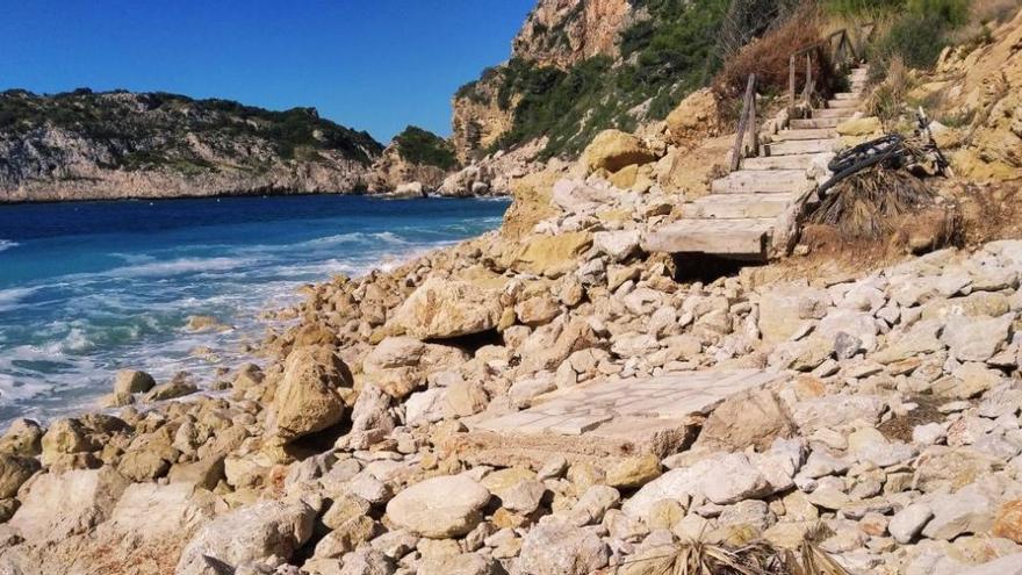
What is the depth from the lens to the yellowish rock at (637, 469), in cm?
407.8
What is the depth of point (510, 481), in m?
4.53
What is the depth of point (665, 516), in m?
3.66
